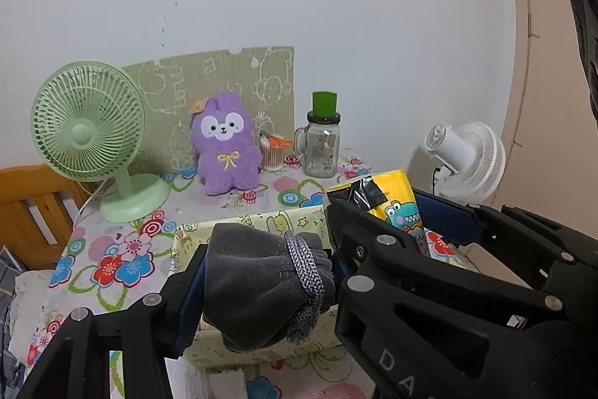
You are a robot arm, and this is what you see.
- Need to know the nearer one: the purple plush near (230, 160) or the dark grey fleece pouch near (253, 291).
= dark grey fleece pouch
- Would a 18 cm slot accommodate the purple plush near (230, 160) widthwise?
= yes
